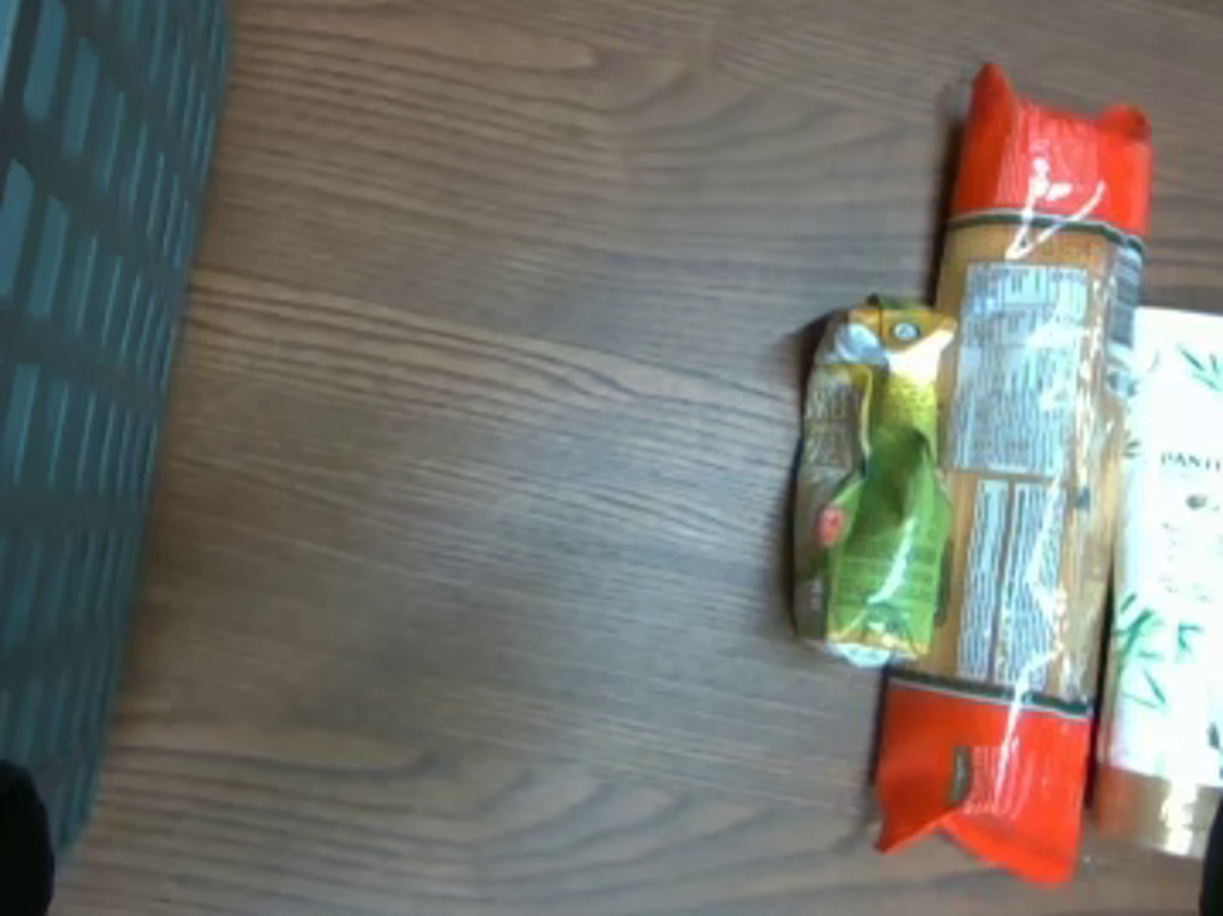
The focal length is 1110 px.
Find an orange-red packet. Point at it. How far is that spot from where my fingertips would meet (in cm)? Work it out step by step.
Where the fingertips would meet: pixel (601, 826), depth ≈ 9.5 cm
Orange-red packet: pixel (989, 706), depth ≈ 40.1 cm
Ahead = object depth − fingertip depth = 40.1 − 9.5 = 30.6 cm
Right of the fingertips ≈ 13.8 cm
Down from the fingertips ≈ 6.5 cm
Total distance = √(ahead² + right² + down²) = √(30.6² + 13.8² + 6.5²) = 34.2 cm
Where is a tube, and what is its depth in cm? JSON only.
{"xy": [1214, 362], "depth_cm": 44.2}
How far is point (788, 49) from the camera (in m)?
0.461
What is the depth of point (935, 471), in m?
0.390
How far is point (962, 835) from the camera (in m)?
0.409
